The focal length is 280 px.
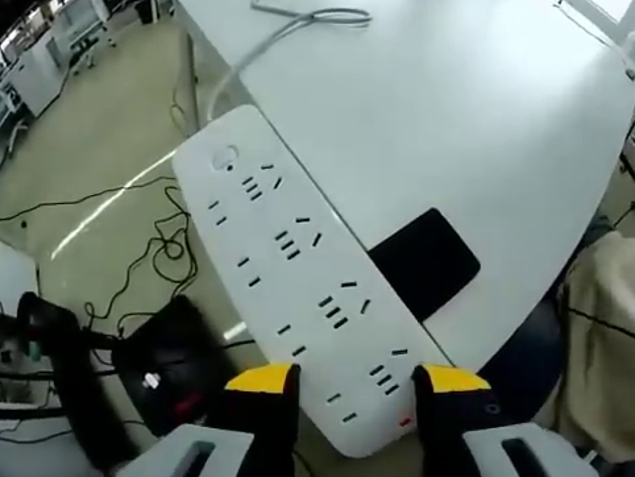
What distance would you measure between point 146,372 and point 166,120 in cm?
119.6

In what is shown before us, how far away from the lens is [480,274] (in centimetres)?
14.7

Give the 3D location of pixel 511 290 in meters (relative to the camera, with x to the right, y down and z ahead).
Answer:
(0.121, 0.033, 0.141)

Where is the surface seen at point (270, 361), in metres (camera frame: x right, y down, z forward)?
(-0.025, 0.061, 0.127)

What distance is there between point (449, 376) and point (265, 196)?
12.8cm

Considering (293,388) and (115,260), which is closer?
(293,388)

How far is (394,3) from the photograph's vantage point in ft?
0.952

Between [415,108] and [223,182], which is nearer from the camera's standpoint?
[223,182]

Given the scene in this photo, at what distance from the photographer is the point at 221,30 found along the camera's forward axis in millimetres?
262

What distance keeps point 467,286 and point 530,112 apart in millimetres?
213

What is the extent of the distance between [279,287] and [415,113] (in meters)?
0.165

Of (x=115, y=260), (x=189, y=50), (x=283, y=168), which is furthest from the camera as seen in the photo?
(x=115, y=260)

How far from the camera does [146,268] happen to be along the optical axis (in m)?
0.940

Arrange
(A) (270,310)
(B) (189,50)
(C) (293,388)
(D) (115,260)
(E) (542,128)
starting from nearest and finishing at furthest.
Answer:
(C) (293,388)
(A) (270,310)
(E) (542,128)
(B) (189,50)
(D) (115,260)

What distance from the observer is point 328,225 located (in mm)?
146

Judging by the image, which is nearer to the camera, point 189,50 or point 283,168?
point 283,168

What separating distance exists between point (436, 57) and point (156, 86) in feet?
6.048

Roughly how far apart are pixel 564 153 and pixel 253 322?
30.5cm

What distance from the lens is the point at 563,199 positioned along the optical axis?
16.3cm

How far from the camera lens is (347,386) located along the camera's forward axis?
119 mm

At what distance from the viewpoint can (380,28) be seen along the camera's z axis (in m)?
0.251

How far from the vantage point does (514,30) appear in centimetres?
28.9

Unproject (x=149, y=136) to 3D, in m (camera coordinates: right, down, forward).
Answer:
(-0.902, -0.526, 1.195)
